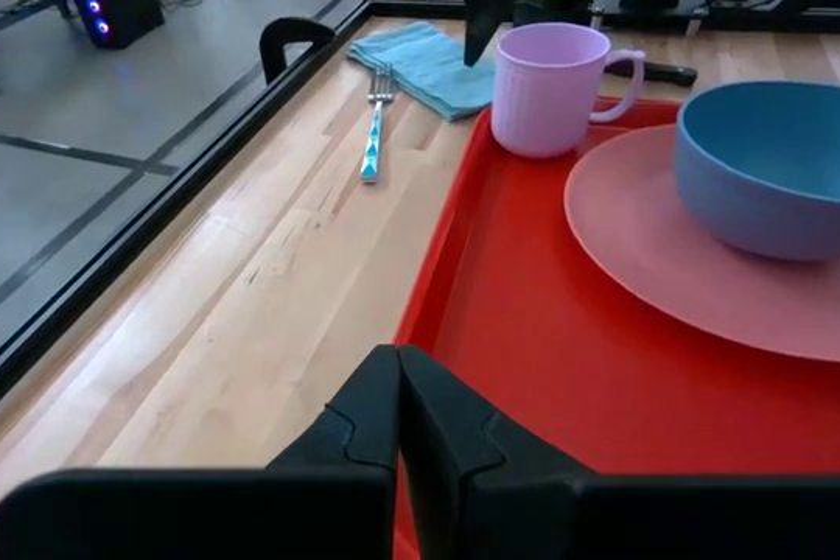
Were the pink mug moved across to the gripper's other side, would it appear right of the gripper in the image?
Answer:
no
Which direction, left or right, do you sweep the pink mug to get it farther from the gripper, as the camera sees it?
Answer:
right
